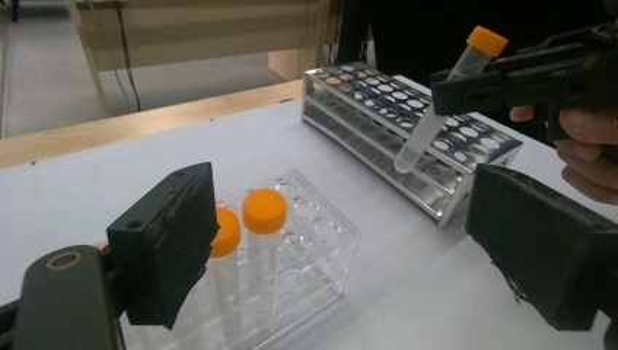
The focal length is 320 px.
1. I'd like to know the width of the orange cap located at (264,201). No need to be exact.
2 centimetres
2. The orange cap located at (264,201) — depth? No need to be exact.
15 centimetres
